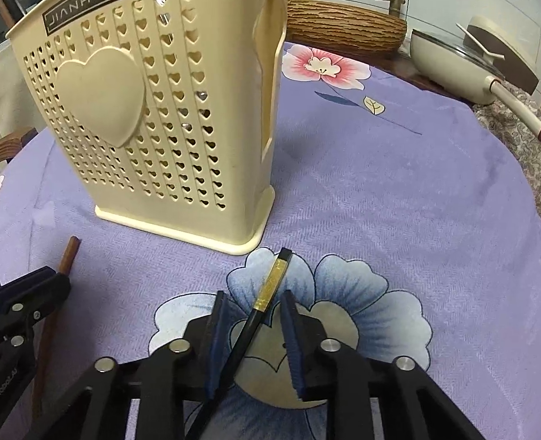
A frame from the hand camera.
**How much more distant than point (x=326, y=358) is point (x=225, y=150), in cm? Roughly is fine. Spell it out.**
two centimetres

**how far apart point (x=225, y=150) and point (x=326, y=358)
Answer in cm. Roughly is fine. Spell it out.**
eight centimetres

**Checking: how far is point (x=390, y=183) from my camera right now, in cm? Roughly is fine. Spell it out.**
nineteen centimetres

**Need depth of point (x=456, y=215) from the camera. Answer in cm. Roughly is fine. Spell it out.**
seventeen centimetres

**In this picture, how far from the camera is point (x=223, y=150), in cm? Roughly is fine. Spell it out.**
nine centimetres

